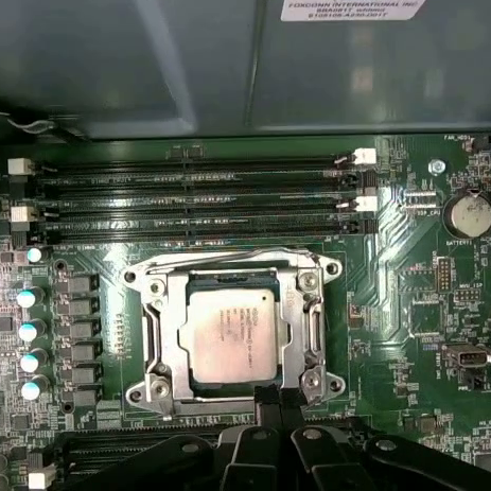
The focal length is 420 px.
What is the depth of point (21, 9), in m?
0.091
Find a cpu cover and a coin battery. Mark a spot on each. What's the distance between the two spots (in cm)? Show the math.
Cpu cover: pixel (311, 322), depth ≈ 19.2 cm
Coin battery: pixel (467, 214), depth ≈ 19.4 cm
Gap in the image plane ≈ 8.9 cm
Depth gap = 19.4 - 19.2 = 0.2 cm
Straight-line distance = sqrt(gap in the image plane^2 + depth gap^2) = sqrt(8.9^2 + 0.2^2) = 8.9 cm
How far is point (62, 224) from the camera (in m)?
0.189
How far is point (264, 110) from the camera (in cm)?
16.2
